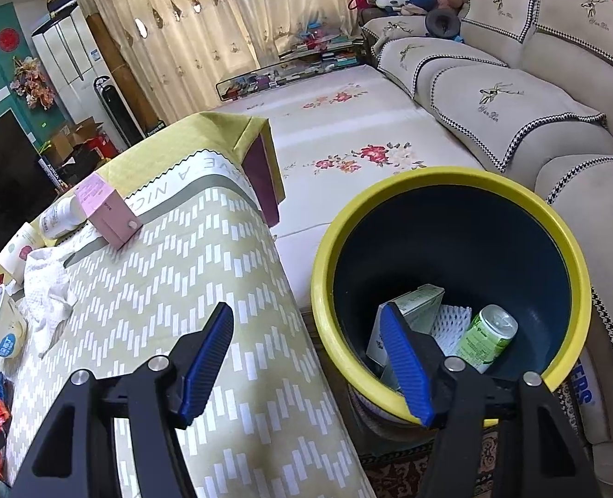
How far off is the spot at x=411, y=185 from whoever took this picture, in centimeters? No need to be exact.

About 26 centimeters

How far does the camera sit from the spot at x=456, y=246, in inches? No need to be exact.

About 11 inches

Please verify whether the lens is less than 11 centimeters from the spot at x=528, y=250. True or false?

False

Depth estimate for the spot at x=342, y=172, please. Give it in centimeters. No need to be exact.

About 108 centimeters

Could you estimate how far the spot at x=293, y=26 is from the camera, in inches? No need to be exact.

About 81 inches

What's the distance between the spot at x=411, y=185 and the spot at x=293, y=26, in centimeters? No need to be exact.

About 270 centimeters

